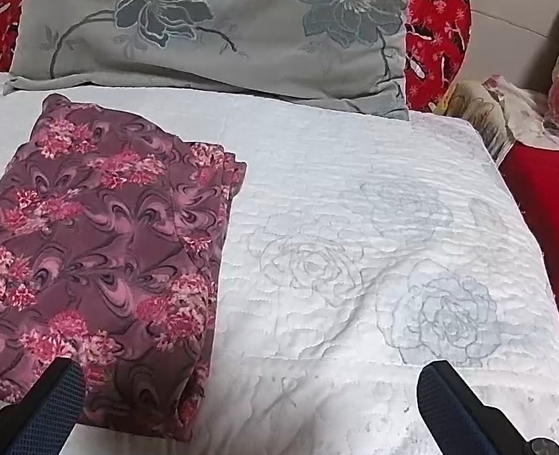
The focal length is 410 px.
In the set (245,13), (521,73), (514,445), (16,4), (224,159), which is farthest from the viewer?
(521,73)

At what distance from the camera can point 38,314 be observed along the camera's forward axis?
0.221 m

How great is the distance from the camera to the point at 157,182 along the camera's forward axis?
31.4 cm

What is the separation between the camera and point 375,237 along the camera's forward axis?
35.5cm

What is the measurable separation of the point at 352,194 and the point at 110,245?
23.8cm

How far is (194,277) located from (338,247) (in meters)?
0.137

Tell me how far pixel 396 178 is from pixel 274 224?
0.162 m

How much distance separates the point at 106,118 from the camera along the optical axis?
0.359 meters

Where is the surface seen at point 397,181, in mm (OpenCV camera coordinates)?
(129, -50, 427)

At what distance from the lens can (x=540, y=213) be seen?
51.5 cm

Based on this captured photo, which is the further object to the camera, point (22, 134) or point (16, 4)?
point (16, 4)

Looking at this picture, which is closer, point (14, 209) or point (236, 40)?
point (14, 209)

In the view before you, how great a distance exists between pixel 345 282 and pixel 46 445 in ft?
0.859

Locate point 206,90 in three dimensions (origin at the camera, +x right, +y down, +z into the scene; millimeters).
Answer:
(-102, -197, 554)

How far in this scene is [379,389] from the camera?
252 millimetres

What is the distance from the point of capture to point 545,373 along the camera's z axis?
27.0 centimetres

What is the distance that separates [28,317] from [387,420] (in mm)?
244

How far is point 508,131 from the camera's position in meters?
0.651

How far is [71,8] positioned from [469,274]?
62.3cm

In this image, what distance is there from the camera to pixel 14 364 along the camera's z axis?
0.197 m

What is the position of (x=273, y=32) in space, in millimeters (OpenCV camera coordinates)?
(-3, -267, 510)

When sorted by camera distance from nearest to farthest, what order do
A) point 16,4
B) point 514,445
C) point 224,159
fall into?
point 514,445 < point 224,159 < point 16,4

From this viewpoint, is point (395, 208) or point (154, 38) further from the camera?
point (154, 38)
